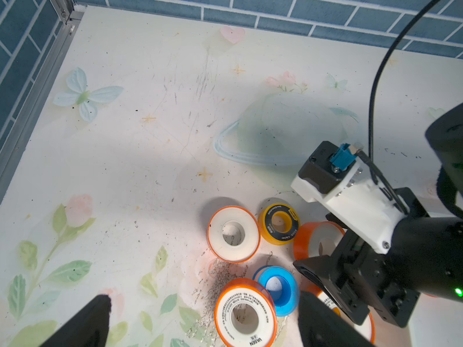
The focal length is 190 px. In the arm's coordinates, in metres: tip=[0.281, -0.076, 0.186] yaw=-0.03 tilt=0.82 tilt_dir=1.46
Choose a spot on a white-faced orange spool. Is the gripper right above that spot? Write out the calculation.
White-faced orange spool: at (245, 315)
Going straight down, the gripper lands at: (192, 273)
Gap right in the image: about 0.069 m
Gap up in the image: about -0.047 m
Image right, in the arm's axes = (cos(yaw), sin(yaw)) = (cos(-0.03), sin(-0.03)) = (1.000, -0.030)
Image up, in the arm's axes = (-sin(yaw), cos(yaw)) = (0.030, 1.000)
Move = gap right * image right + gap up * image up = 0.069 * (1.000, -0.030) + (-0.047) * (0.030, 1.000) = (0.068, -0.049) m
New position = tip + move = (0.281, -0.076) + (0.068, -0.049) = (0.349, -0.125) m
Distance to move = sqrt(0.068^2 + (-0.049)^2) = 0.084 m
Lined up (within 0.02 m)? 0.084 >= 0.02, so no
